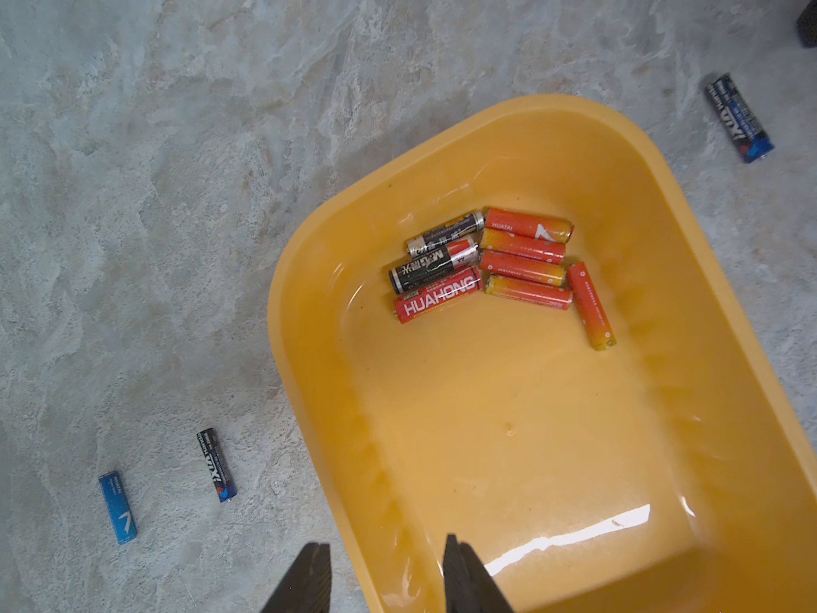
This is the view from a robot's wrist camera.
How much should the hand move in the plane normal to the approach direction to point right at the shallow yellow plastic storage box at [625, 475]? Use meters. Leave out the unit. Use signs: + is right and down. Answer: 0.119, 0.053
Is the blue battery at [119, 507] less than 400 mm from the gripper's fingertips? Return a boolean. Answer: True
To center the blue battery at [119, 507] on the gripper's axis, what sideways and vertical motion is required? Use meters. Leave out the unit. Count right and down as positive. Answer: -0.171, 0.104
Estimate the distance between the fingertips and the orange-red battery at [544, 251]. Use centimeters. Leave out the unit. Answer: 15.5
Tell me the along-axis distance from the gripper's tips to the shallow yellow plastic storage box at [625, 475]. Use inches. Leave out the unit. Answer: 3.0
